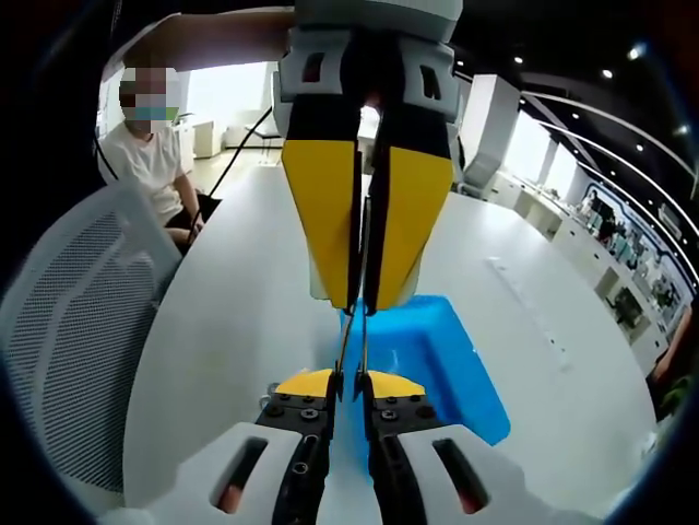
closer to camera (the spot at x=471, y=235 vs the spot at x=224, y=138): spot at x=471, y=235
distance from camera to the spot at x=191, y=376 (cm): 16.2
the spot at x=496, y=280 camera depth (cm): 38.9
